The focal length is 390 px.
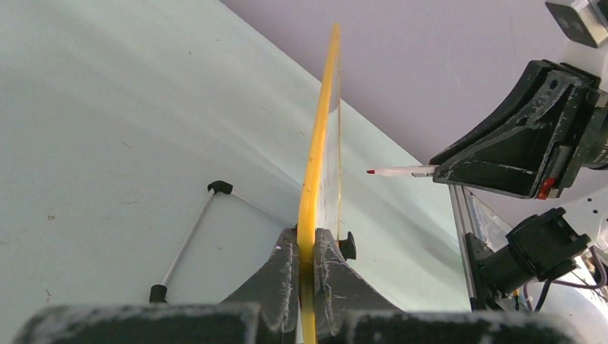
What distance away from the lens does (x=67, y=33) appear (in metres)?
0.408

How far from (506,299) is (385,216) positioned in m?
0.227

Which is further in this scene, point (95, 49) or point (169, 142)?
point (95, 49)

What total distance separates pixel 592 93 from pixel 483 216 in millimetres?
581

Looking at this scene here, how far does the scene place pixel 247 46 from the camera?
672 mm

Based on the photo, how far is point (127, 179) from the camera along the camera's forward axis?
1.069 ft

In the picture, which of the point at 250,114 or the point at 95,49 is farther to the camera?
the point at 250,114

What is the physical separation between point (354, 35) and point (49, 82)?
549 millimetres

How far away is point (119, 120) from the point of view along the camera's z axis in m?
0.368

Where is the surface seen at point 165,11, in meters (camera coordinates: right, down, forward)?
(-0.201, -0.233, 0.575)

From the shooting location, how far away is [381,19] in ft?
2.388

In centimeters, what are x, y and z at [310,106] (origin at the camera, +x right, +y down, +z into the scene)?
(1.1, -11.0, 66.1)

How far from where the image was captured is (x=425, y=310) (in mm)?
455

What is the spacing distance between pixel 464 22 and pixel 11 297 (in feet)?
2.440

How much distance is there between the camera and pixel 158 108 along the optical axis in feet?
1.355

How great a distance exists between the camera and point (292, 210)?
43.2 centimetres

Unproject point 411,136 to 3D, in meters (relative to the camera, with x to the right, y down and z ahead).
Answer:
(0.229, -0.075, 0.824)

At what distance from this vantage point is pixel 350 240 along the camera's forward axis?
0.423 metres

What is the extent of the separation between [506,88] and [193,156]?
2.032ft

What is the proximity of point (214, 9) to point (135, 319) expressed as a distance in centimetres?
73.9

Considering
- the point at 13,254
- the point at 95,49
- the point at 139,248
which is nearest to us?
the point at 13,254

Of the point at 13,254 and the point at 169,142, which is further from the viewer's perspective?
the point at 169,142

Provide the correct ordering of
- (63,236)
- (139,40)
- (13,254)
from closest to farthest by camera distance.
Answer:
(13,254) < (63,236) < (139,40)
